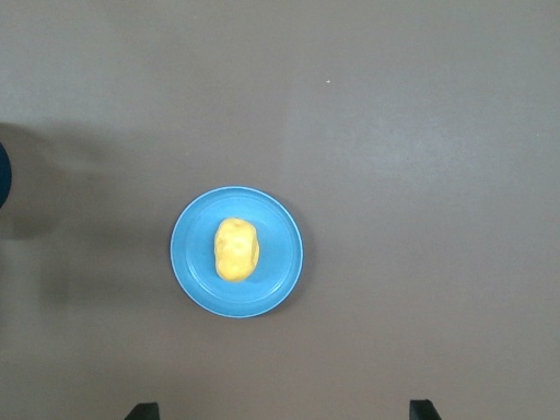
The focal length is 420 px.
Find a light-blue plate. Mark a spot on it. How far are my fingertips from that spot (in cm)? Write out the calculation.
Where the fingertips would meet: at (285, 408), depth ≈ 16.4 cm
Light-blue plate: at (251, 296), depth ≈ 65.0 cm
Ahead = object depth - fingertip depth = 65.0 - 16.4 = 48.6 cm
Right of the fingertips ≈ -8.5 cm
Down from the fingertips ≈ 0.5 cm
Straight-line distance = √(ahead² + right² + down²) = √(48.6² + (-8.5)² + 0.5²) = 49.3 cm
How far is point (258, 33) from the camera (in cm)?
60.0
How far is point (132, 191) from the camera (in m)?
0.642
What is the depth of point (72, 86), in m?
0.620
